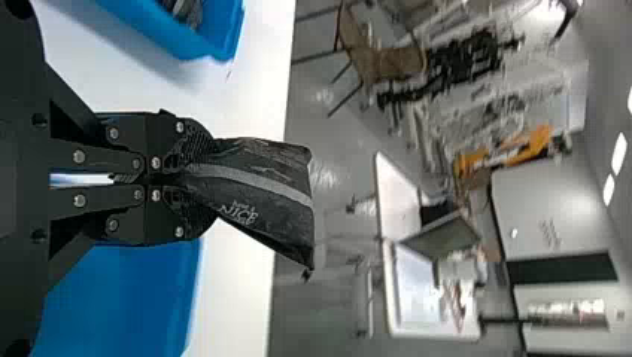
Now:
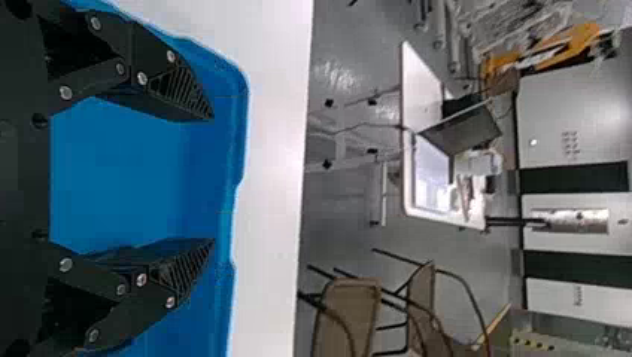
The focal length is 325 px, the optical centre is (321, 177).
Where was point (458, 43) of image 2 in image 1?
[430, 145]
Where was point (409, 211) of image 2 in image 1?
[395, 333]
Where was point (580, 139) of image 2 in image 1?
[558, 229]
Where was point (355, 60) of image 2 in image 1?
[334, 163]
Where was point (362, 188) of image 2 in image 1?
[347, 293]
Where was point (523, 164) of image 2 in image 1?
[509, 254]
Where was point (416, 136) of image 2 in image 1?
[396, 246]
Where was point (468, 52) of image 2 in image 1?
[441, 152]
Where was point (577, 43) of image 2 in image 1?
[535, 144]
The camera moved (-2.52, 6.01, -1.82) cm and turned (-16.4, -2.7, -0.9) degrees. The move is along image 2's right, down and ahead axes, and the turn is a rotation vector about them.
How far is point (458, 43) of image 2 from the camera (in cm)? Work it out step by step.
Match in image 1: (430, 145)
Lens distortion: small
Without the rotation = (430, 145) rotated by (16.4, 2.7, 0.9) degrees = (457, 46)
Disparity in y = 46 - 43 = 3 px, too small to triangulate
Estimated depth: about 432.9 cm
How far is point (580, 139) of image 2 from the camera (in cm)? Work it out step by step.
Match in image 1: (558, 229)
Lens distortion: small
Without the rotation = (558, 229) rotated by (16.4, 2.7, 0.9) degrees = (581, 139)
Disparity in x = 581 - 580 = 1 px, too small to triangulate
Estimated depth: about 827.9 cm
